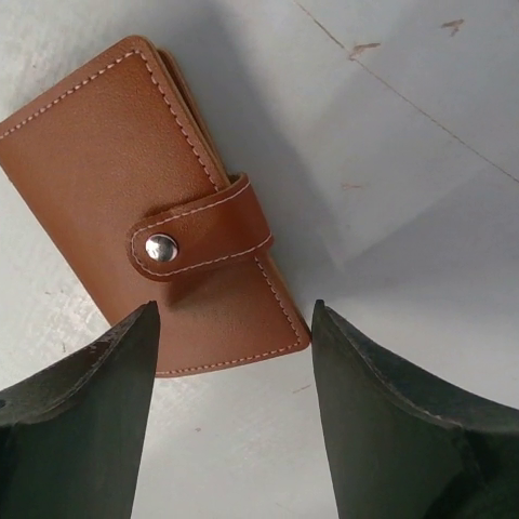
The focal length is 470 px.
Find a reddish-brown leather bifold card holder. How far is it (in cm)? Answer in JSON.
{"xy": [152, 222], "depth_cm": 13.5}
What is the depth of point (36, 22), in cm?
13.8
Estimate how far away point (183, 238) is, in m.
0.135
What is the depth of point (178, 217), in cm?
13.1
